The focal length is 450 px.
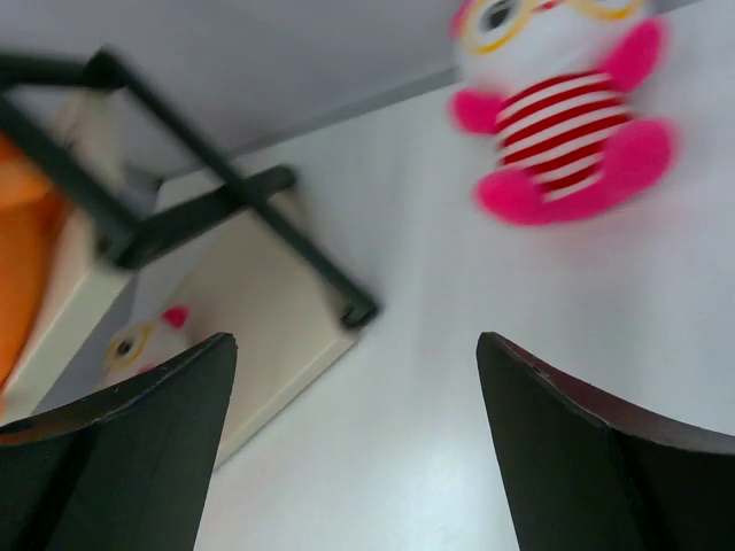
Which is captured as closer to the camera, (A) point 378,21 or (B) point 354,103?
(A) point 378,21

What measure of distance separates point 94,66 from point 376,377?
301 mm

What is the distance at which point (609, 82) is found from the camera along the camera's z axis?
25.7cm

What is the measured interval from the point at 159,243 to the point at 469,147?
0.26m

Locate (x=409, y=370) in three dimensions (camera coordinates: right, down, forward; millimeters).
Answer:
(34, 74, 365)

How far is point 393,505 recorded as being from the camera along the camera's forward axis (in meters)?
0.34

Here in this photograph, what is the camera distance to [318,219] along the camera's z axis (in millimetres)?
479

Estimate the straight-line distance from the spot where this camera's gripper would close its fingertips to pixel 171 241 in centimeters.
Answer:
16.0

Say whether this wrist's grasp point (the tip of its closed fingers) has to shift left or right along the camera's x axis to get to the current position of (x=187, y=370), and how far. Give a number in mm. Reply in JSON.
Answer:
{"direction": "left", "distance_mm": 39}

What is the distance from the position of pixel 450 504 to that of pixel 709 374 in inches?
7.16

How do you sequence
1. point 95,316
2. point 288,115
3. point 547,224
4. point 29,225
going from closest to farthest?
point 95,316 → point 29,225 → point 547,224 → point 288,115

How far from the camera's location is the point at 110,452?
74 millimetres

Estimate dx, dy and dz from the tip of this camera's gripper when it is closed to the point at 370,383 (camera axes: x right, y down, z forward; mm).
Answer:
(6, 70, 237)

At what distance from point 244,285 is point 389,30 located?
0.30m

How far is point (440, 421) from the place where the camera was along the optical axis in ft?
1.10

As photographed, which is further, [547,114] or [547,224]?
[547,224]

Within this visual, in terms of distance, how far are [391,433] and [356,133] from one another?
0.30 metres

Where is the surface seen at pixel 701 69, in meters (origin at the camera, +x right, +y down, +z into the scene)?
(0.210, -0.132, 0.280)

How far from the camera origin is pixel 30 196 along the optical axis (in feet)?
0.84

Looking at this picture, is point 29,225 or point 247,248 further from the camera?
point 247,248

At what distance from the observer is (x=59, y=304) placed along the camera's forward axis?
9.60 inches

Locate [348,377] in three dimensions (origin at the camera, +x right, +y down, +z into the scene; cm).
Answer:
(-1.7, 8.8, 40.3)

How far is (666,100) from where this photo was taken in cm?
28.8

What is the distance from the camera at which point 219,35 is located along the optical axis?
0.43 meters

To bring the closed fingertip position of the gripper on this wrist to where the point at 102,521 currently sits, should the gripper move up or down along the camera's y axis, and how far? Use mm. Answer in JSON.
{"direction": "down", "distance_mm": 19}

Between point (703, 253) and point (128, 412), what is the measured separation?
0.30 metres

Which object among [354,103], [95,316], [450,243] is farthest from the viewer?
[354,103]
